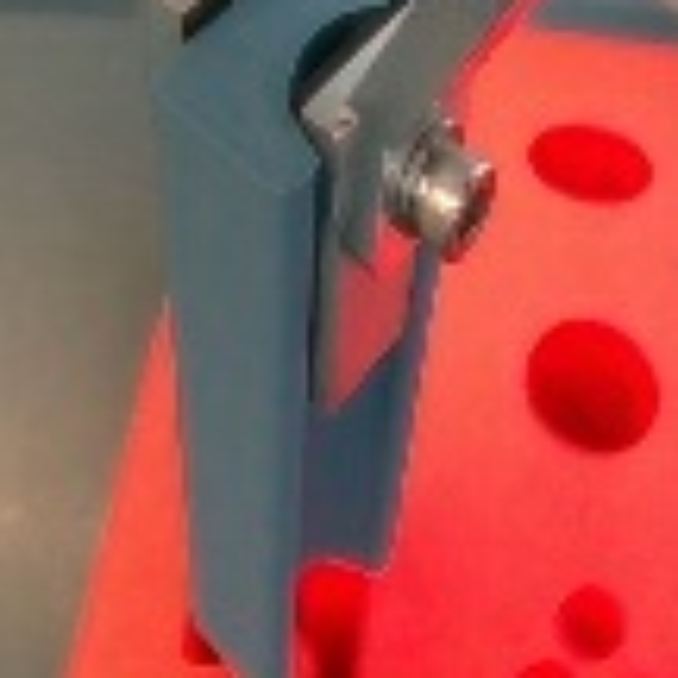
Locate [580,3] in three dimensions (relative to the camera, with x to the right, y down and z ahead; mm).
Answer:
(102, -106, 448)

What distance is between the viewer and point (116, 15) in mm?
435

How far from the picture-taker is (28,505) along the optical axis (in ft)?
1.000

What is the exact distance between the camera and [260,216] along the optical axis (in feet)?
0.399

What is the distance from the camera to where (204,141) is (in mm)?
121

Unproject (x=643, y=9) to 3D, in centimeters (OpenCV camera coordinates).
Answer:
(12.8, -10.4, 44.8)

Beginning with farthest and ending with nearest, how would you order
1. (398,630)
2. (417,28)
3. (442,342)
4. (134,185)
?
(134,185)
(442,342)
(398,630)
(417,28)

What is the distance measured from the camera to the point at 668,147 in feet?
1.072

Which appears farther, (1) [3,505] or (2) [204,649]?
(1) [3,505]

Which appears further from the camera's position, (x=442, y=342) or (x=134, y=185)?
(x=134, y=185)

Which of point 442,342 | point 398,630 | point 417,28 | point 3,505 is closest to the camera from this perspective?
point 417,28

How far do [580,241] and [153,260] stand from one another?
0.151 metres

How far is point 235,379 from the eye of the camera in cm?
14.3

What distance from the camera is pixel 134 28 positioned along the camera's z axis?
1.413 ft

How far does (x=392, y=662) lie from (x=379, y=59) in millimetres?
140

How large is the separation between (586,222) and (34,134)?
217mm

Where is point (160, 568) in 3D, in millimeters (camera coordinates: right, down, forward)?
(-45, 43, 240)

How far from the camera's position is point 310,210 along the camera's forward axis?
0.122 m

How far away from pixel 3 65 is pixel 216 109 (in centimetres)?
32.5

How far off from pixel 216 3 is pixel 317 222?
26 millimetres

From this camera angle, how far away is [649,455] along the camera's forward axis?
0.872 feet

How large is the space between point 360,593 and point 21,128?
0.762ft
